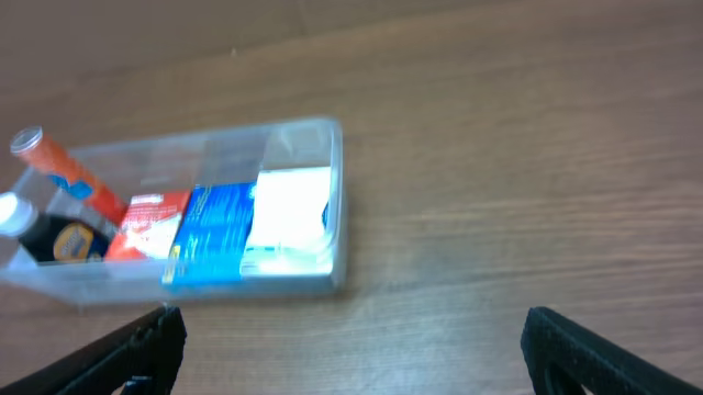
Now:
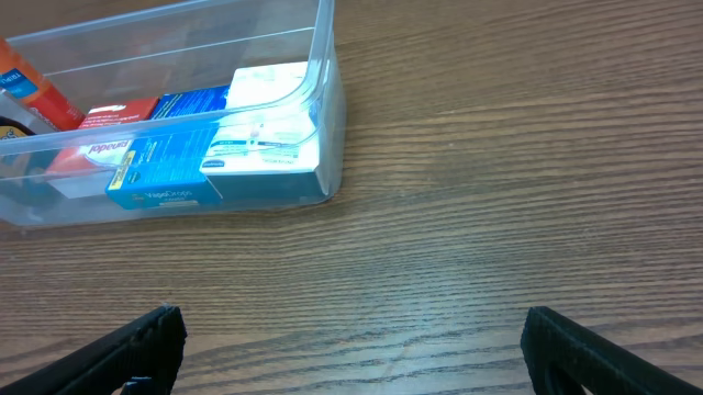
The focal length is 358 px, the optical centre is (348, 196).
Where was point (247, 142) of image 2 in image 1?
[275, 248]
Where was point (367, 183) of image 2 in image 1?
[367, 273]
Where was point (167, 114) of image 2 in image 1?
[202, 211]
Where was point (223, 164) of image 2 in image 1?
[257, 265]
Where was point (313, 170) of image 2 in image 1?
[328, 274]
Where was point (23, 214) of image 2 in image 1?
[82, 295]
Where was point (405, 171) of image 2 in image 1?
[396, 263]
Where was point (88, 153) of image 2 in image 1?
[137, 242]
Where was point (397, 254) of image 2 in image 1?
[391, 335]
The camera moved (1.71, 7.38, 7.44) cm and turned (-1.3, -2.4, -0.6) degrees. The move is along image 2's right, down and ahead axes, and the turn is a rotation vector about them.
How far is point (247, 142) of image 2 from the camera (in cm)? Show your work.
Match in image 1: (275, 248)
Lens distortion: small
Corrected for the turn = (275, 248) rotated by (1.3, 2.4, 0.6) degrees = (290, 239)
Disparity in y = 239 − 142 = 97 px
Pixels from centre = 239 − 196 = 43 px
Depth = (focal length × move down − pixels from centre × move ahead) / disparity = (358 × 7.38 − 43 × 7.44) / 97 = (2642.04 − 319.92) / 97 = 2322.12 / 97 = 23.9 cm
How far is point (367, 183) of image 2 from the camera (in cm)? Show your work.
Match in image 1: (367, 273)
Lens distortion: small
Corrected for the turn = (367, 273) rotated by (1.3, 2.4, 0.6) degrees = (381, 265)
Disparity in y = 265 − 183 = 82 px
Pixels from centre = 265 − 196 = 69 px
Depth = (focal length × move down − pixels from centre × move ahead) / disparity = (358 × 7.38 − 69 × 7.44) / 82 = (2642.04 − 513.36) / 82 = 2128.68 / 82 = 26.0 cm
